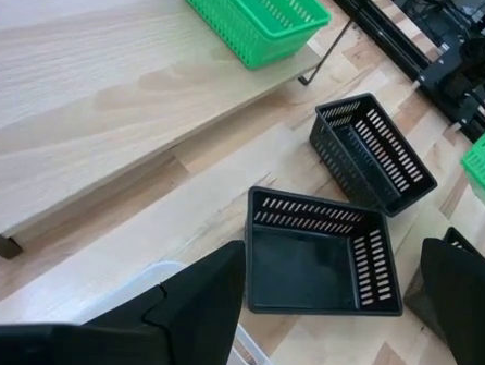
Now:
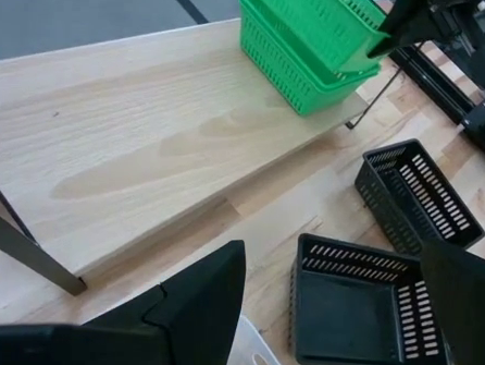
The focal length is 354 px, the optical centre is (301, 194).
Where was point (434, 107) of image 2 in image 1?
[390, 63]
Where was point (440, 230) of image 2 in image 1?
[396, 183]
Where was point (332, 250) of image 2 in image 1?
[285, 202]
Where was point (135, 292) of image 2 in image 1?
[78, 253]
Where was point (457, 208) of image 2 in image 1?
[411, 161]
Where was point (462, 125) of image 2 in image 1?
[418, 82]
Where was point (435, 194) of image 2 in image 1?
[390, 148]
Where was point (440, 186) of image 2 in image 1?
[395, 140]
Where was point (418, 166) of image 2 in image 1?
[372, 120]
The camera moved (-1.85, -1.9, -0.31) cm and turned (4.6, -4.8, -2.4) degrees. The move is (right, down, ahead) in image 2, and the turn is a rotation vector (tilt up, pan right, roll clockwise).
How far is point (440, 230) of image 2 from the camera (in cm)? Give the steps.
Same point in image 1: (396, 183)
Lens distortion: small
With the camera's turn undone = (396, 183) rotated by (-4.6, 4.8, 2.4) degrees = (429, 216)
Parallax in y = 216 - 230 = -14 px
Pixels from centre = 216 - 194 = 22 px
Depth = (focal length * move down - pixels from centre * move ahead) / parallax = (354 * (-1.9) - 22 * (-0.31)) / (-14) = (-672.6 - (-6.82)) / (-14) = -665.78 / (-14) = 47.6 cm
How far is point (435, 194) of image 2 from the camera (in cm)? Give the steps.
Same point in image 1: (390, 148)
Lens distortion: small
With the camera's turn undone = (390, 148) rotated by (-4.6, 4.8, 2.4) degrees = (423, 180)
Parallax in y = 180 - 194 = -14 px
Pixels from centre = 180 - 194 = -14 px
Depth = (focal length * move down - pixels from centre * move ahead) / parallax = (354 * (-1.9) - (-14) * (-0.31)) / (-14) = (-672.6 - 4.34) / (-14) = -676.94 / (-14) = 48.4 cm
